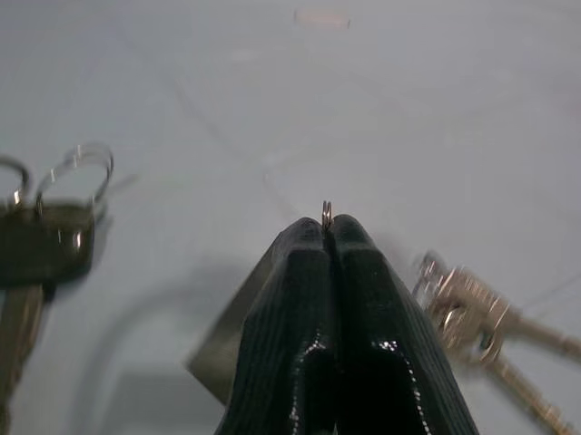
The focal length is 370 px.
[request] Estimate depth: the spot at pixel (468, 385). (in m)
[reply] 0.103 m
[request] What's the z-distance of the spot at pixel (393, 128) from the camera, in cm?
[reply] 19.2 cm
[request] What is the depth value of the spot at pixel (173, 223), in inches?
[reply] 5.2 in
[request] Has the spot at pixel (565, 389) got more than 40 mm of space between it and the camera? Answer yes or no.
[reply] yes
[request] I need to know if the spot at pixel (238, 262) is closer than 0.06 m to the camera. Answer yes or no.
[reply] no
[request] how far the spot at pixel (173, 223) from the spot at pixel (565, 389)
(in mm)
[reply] 131 mm
